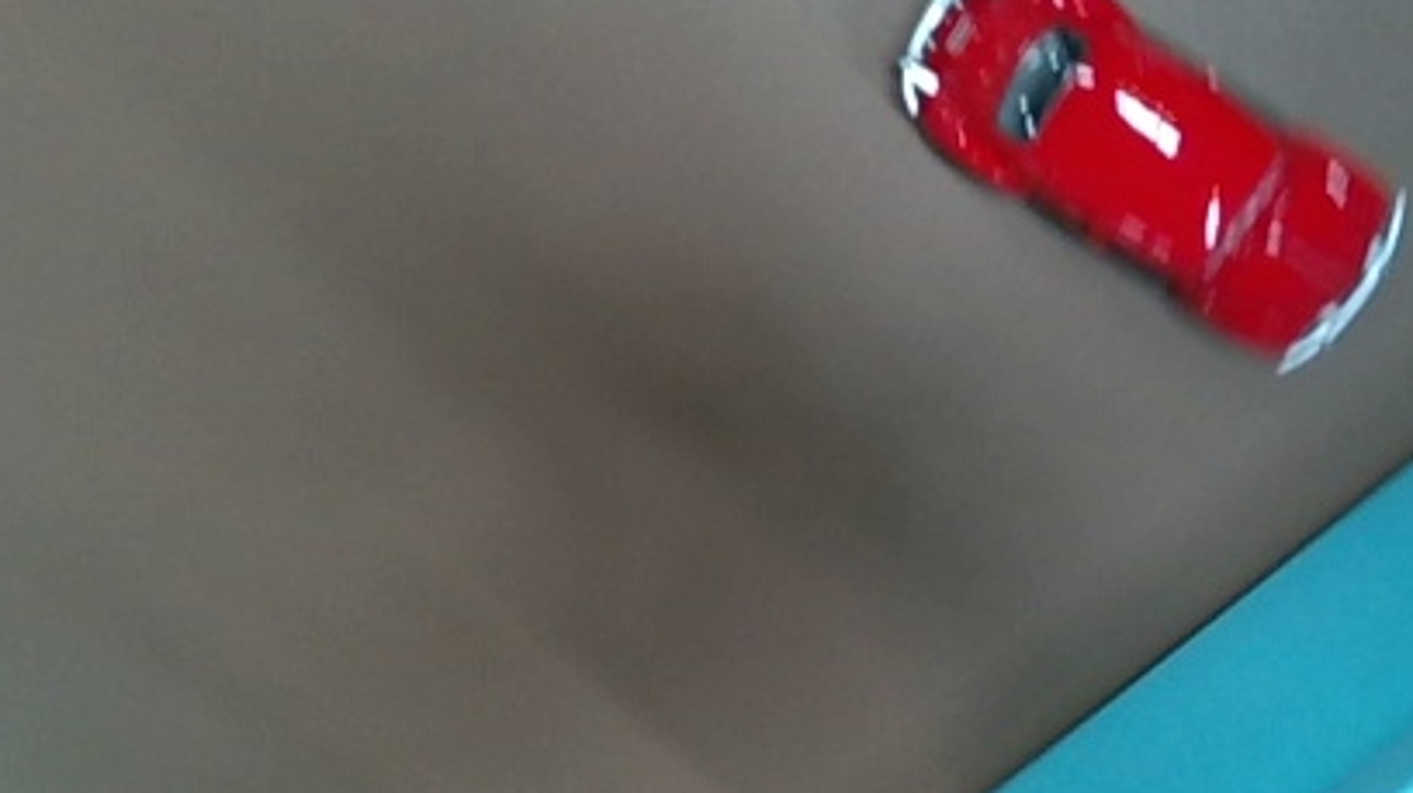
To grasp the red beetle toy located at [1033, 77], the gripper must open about 4 centimeters.
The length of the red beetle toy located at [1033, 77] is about 11 centimeters.
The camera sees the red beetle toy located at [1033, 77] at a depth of 27 centimeters.
